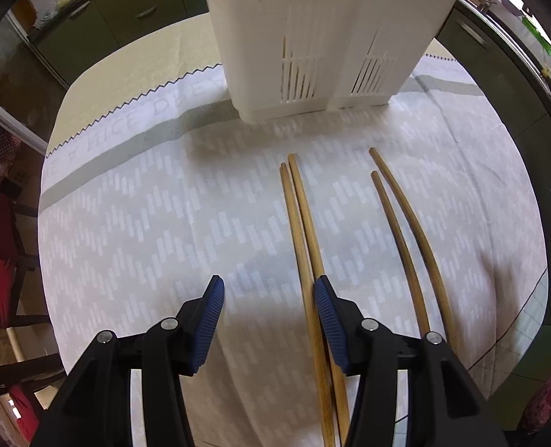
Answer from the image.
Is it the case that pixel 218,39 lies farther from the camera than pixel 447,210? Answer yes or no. No
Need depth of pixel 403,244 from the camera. 13.7 cm
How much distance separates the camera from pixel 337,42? 8.9 cm
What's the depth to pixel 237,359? 12.1 cm
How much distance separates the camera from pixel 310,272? 13.2 cm
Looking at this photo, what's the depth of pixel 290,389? 11.7 cm
